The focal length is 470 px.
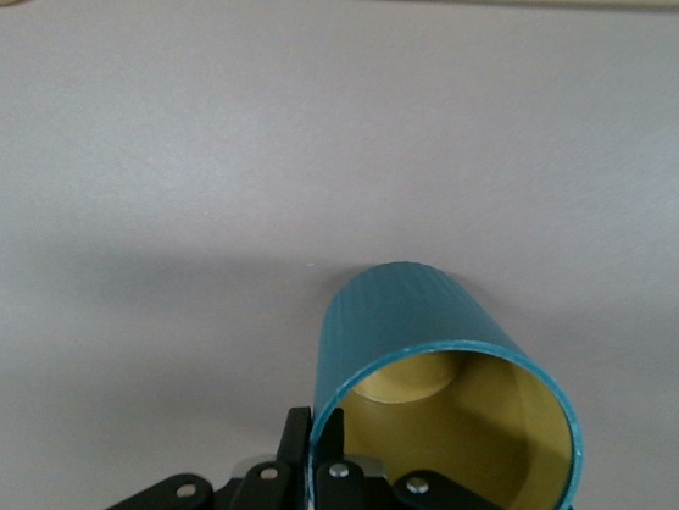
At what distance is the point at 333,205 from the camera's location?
0.839 ft

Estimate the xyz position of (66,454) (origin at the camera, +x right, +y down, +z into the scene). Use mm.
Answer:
(-168, 123, 288)

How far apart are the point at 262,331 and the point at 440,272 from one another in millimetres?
101

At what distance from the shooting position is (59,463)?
0.290 metres

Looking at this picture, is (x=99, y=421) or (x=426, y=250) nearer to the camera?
(x=426, y=250)

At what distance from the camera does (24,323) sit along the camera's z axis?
291 millimetres

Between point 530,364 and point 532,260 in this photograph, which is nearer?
point 530,364

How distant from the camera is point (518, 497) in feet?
0.520

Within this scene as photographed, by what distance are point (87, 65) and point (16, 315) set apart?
0.522ft

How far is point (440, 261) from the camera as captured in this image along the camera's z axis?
24.5cm

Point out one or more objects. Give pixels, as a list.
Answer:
- cup (441, 383)

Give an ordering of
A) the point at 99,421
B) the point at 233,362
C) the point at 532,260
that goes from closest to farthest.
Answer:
the point at 532,260, the point at 233,362, the point at 99,421

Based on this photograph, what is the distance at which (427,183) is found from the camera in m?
0.245

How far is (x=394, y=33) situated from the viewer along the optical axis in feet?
0.803

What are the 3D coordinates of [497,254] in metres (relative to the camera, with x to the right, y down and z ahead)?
(0.081, 0.000, 0.241)

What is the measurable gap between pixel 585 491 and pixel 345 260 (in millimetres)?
170

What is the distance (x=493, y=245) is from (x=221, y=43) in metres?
0.185

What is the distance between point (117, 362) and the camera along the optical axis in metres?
0.278
